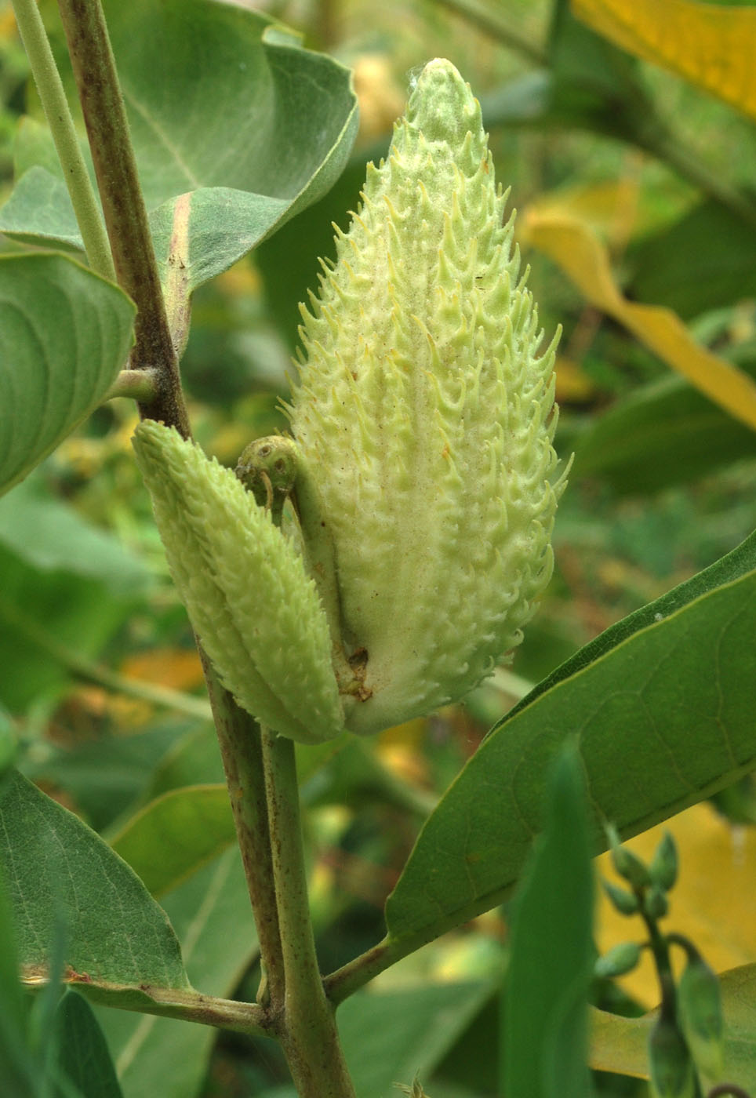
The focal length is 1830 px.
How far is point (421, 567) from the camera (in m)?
0.269
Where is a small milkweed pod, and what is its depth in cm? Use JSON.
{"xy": [241, 587], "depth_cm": 25.5}
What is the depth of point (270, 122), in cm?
34.2
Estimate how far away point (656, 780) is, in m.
0.272
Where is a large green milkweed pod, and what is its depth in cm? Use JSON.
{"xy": [382, 461], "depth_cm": 26.9}
